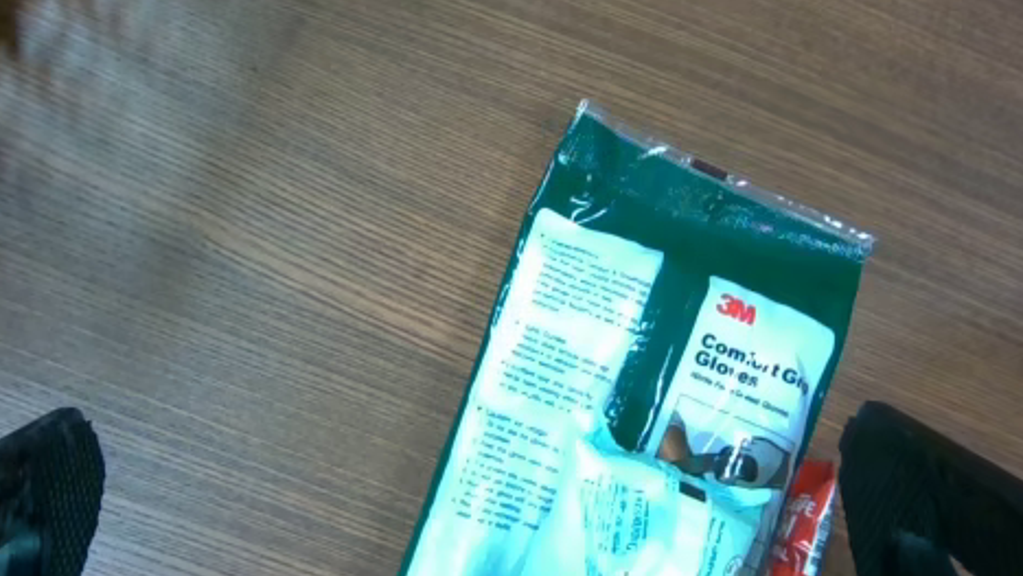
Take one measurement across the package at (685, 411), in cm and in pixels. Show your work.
Real size ~ 12.8 cm
Opposite edges: (484, 341), (802, 452)
Size in pixels = sqrt((802 - 484)**2 + (452 - 341)**2) = 337 px
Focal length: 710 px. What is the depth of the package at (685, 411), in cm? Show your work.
Distance = focal length * real size / size in pixels = 710 * 12.8 / 337 = 27.0 cm
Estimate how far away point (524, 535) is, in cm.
24.6
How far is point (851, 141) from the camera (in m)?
0.305
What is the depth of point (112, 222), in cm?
27.2
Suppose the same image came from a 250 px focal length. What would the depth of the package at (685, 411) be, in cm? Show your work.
Distance = focal length * real size / size in pixels = 250 * 12.8 / 337 = 9.5 cm
